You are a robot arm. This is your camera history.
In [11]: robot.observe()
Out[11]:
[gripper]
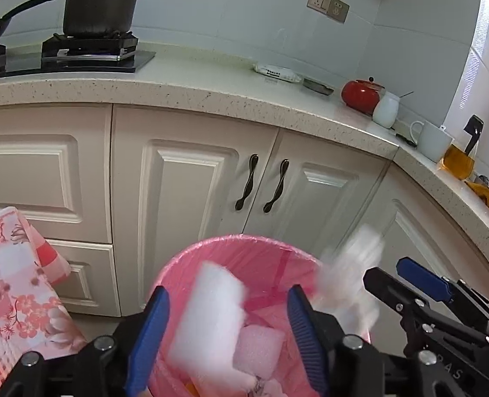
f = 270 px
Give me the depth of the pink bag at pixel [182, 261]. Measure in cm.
27
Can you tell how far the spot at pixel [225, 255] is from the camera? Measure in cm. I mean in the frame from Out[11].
32
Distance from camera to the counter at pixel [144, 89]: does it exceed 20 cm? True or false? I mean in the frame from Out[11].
True.
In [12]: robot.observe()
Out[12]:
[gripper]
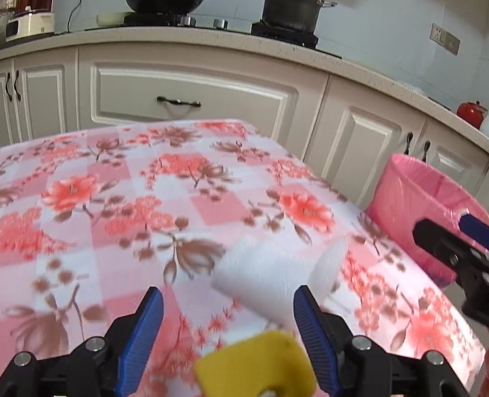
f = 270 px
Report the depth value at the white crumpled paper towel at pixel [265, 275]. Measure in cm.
18
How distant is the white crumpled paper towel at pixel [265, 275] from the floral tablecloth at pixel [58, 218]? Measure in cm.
21
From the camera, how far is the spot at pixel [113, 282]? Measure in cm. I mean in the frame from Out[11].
61
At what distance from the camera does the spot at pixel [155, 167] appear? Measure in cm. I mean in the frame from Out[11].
46
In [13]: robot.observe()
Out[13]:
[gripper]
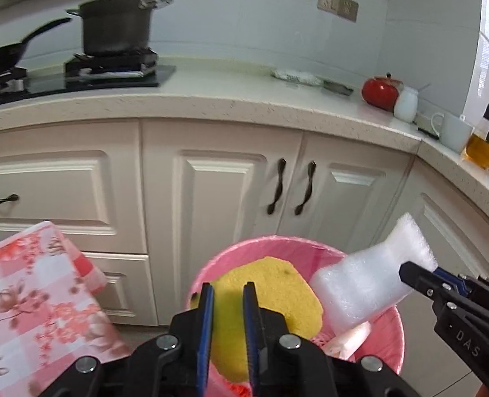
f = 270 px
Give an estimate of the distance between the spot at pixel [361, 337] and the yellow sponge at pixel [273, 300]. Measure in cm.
18
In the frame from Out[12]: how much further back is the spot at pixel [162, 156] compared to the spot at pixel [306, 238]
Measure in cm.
9
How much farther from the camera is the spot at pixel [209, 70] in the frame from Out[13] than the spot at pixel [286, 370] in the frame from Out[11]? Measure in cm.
44
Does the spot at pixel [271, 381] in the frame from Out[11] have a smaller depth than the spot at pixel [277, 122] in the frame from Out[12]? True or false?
True.
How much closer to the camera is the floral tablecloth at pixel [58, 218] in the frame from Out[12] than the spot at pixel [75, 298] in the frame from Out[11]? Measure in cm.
39
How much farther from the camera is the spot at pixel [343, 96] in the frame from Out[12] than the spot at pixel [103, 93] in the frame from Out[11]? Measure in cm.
27
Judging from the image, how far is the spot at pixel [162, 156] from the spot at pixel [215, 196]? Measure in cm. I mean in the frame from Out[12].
12
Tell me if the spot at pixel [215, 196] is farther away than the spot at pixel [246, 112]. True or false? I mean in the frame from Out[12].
False.
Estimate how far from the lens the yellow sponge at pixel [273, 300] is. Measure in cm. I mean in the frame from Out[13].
13
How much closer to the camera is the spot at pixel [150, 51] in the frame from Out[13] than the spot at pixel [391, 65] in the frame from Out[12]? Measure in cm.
35
